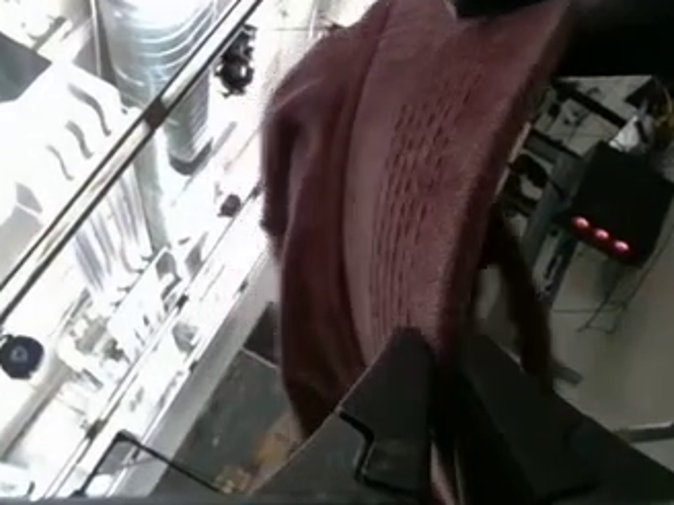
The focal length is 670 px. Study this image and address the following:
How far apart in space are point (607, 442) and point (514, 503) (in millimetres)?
12

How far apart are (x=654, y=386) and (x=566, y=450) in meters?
2.75

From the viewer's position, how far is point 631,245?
3.05 meters

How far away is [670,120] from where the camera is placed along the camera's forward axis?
352.6 cm

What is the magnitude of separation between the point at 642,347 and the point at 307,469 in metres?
2.98

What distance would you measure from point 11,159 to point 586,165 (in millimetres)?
2448

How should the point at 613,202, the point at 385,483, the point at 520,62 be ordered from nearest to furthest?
the point at 385,483
the point at 520,62
the point at 613,202

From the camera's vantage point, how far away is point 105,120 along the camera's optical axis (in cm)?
285.2

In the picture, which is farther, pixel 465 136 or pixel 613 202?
pixel 613 202

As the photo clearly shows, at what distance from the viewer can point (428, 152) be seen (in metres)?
0.11

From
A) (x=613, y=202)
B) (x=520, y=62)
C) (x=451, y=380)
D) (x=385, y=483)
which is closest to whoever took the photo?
(x=385, y=483)

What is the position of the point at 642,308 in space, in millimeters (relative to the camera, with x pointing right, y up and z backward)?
(1380, -256, -2897)

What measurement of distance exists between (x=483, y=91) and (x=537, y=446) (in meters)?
0.07

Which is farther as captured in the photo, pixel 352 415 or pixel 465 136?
pixel 465 136

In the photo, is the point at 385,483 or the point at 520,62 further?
the point at 520,62

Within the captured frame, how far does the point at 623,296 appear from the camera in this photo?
312.7 cm

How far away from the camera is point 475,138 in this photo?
10.7 centimetres

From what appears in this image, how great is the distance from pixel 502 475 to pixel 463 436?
0.01m

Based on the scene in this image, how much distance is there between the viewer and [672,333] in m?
2.54

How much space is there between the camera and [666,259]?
2.90m

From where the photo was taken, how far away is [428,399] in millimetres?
79

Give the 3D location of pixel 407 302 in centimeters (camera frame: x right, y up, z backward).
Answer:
(1.2, -0.8, -11.1)

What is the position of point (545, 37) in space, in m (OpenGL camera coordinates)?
(0.036, 0.037, -0.112)
